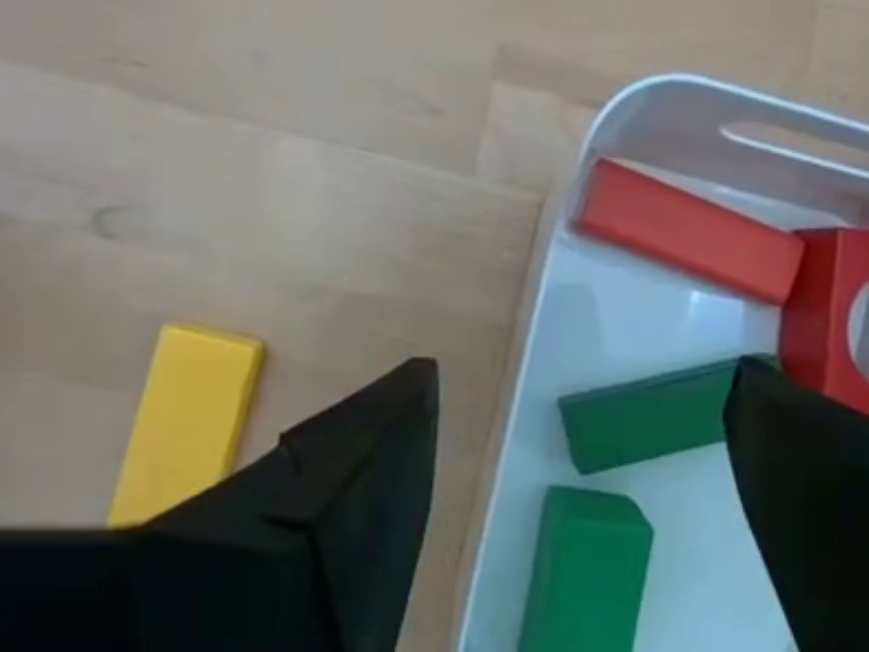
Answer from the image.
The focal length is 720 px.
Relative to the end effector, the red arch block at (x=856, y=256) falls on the right.
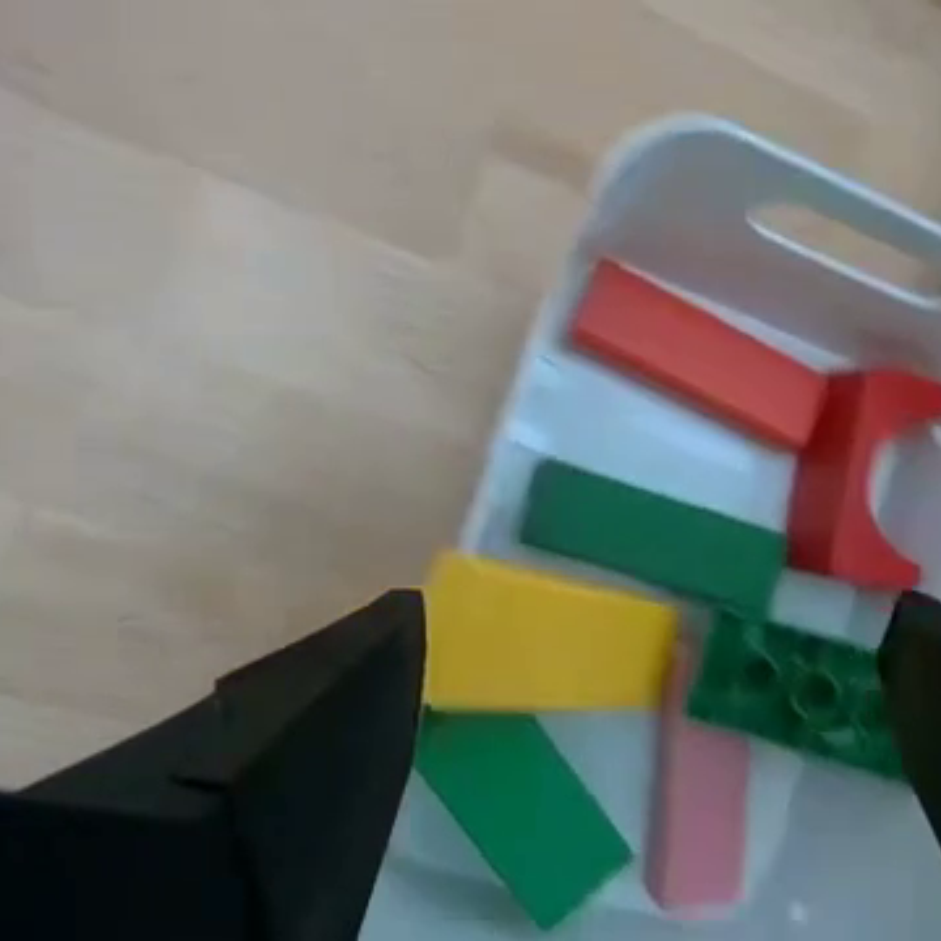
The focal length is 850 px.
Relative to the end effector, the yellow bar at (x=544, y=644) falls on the left.
